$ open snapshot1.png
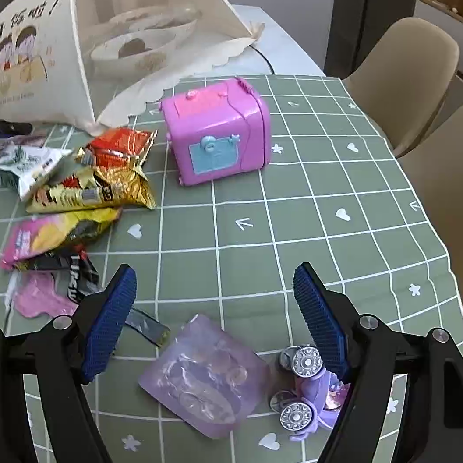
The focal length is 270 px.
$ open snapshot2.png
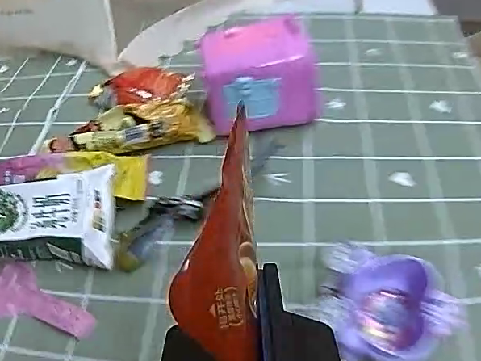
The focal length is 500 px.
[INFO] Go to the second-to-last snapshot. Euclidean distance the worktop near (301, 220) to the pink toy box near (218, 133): 11 cm
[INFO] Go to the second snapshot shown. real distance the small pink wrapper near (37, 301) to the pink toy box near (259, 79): 24 cm
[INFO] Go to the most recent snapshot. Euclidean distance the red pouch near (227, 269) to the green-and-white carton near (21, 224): 30 cm
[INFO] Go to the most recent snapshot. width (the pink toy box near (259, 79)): 9 cm
